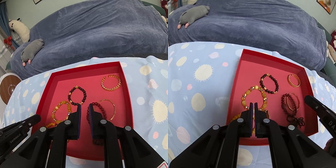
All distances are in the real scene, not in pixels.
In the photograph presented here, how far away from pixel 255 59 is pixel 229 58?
0.093 m

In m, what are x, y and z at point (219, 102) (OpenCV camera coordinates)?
(-0.080, 0.045, 0.180)

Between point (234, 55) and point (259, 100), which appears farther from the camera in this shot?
point (234, 55)

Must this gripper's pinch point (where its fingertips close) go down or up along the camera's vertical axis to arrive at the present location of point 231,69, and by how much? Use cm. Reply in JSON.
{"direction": "up", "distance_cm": 8.0}

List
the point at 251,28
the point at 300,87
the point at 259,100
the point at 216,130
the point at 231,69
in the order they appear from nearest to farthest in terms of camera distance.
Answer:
1. the point at 216,130
2. the point at 259,100
3. the point at 231,69
4. the point at 300,87
5. the point at 251,28

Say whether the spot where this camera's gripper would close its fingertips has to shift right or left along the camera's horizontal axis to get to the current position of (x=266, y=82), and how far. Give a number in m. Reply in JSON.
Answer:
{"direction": "right", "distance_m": 0.042}

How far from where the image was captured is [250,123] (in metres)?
0.078

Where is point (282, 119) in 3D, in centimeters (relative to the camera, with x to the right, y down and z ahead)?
(8.3, 9.6, 19.2)

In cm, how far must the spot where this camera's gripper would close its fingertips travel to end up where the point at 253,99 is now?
7.5

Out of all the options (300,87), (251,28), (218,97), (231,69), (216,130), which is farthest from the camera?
(251,28)

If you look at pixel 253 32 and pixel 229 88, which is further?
pixel 253 32

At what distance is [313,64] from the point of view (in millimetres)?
815

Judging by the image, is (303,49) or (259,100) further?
(303,49)

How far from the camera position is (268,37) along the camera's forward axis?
2.104ft

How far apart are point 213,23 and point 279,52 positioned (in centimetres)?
73.1

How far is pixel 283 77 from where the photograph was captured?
271 mm

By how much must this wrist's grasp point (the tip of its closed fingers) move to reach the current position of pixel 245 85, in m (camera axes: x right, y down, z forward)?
(-0.020, -0.032, 0.090)

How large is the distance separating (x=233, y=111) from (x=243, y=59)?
6.71 inches

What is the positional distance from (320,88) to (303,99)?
0.617ft

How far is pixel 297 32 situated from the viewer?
79.9cm

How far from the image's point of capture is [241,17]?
27.47 inches

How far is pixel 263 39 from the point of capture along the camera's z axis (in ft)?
2.124

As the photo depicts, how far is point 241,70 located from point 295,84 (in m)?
0.200

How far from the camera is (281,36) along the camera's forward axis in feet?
2.129

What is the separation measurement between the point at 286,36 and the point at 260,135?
89.8 cm

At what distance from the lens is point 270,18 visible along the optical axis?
0.732m

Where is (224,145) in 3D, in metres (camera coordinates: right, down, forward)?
(-0.021, 0.047, 0.044)
